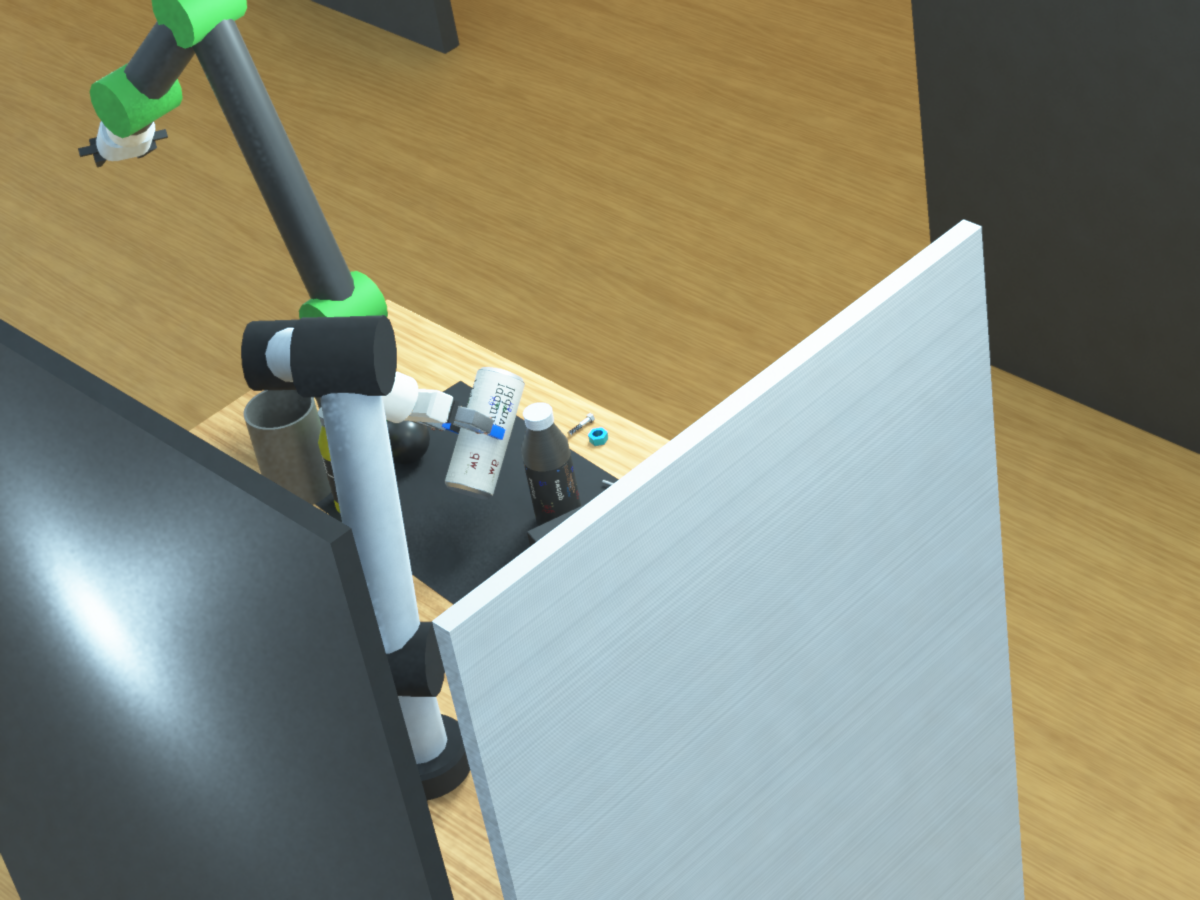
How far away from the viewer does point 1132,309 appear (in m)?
3.853

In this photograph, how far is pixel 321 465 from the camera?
275.2 cm

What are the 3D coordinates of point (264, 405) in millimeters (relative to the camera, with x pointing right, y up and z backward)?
(-372, 49, -2761)

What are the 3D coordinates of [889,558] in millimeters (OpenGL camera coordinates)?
(268, -100, -2303)

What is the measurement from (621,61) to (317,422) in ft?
8.446

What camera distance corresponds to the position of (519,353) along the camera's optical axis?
4.410 metres

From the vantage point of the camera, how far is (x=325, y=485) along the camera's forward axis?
276.7 centimetres

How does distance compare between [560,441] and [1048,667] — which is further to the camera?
[1048,667]

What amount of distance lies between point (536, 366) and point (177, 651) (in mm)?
2285

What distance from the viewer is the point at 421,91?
17.020 feet

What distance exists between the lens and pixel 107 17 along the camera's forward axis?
5.665 m

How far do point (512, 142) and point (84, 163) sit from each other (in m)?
0.913

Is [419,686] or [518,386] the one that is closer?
[419,686]

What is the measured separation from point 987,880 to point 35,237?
289.1cm

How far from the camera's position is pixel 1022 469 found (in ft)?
12.995

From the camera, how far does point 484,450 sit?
2.630 metres

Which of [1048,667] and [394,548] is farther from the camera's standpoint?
[1048,667]

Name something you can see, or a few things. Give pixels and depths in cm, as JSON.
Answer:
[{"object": "bottle", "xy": [548, 465], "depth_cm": 260.5}, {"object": "can", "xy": [483, 449], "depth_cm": 263.0}]
